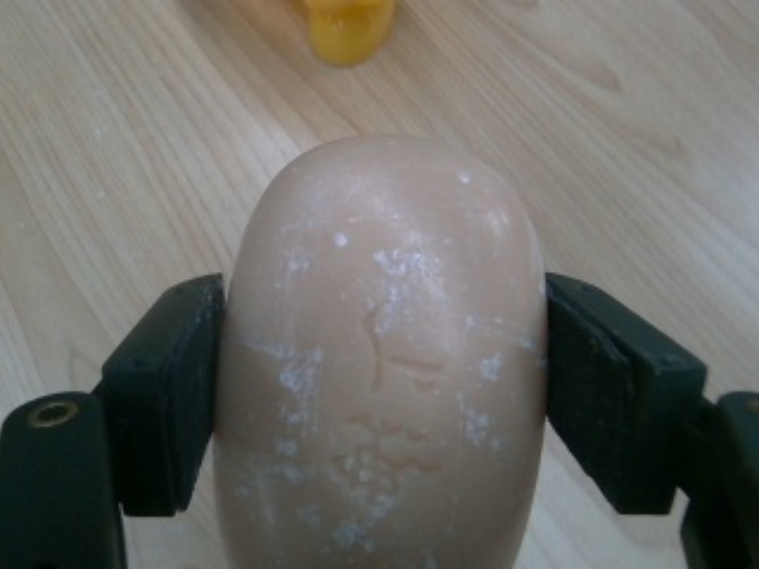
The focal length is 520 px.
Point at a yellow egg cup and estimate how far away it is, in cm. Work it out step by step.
Location: (337, 46)
Opposite edges: (311, 33), (387, 33)
Size in pixels = 387 - 311 = 76 px
Physical size ≈ 3.0 cm
Depth = focal length × physical size / size in pixels = 520 × 3.0 / 76 = 20.5 cm
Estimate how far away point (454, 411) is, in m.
0.07
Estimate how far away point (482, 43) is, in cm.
20.9
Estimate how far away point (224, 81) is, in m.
0.20
